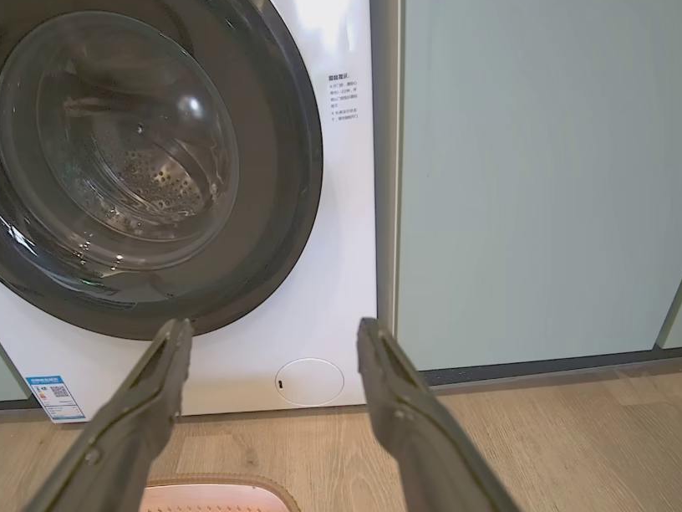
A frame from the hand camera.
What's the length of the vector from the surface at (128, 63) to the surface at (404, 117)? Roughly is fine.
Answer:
Approx. 33cm.
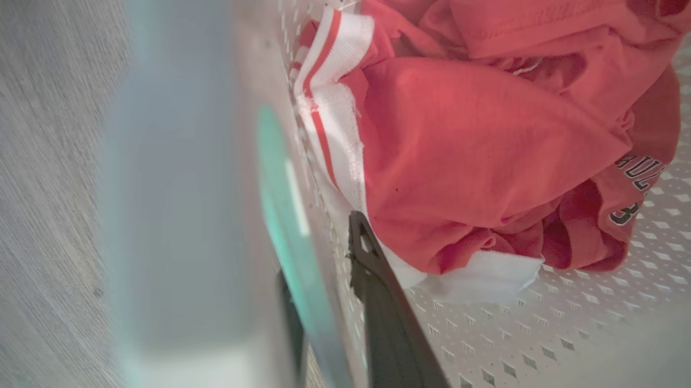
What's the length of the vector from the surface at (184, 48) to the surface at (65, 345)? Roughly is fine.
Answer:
Approx. 34cm.
